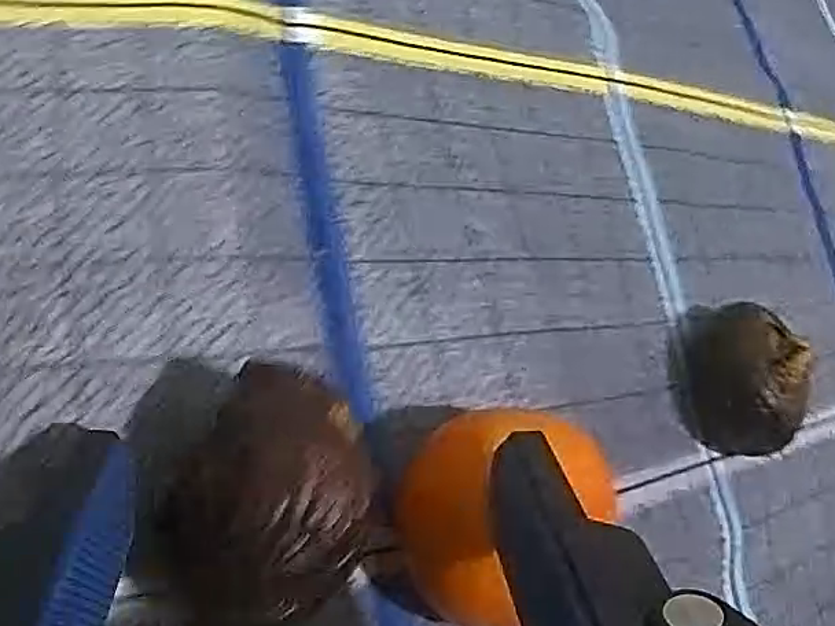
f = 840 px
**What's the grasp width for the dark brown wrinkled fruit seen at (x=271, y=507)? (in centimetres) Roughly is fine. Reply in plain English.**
From the image, the width of the dark brown wrinkled fruit seen at (x=271, y=507) is estimated at 3 centimetres.

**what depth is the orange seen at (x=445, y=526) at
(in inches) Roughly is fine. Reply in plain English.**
The orange seen at (x=445, y=526) sits 5 inches from the camera.

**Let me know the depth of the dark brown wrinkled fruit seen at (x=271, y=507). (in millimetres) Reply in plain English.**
The dark brown wrinkled fruit seen at (x=271, y=507) lies at roughly 106 millimetres from the camera.

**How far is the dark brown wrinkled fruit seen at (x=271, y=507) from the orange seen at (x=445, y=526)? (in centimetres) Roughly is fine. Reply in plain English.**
A string stretched from the dark brown wrinkled fruit seen at (x=271, y=507) to the orange seen at (x=445, y=526) would measure 4 centimetres.

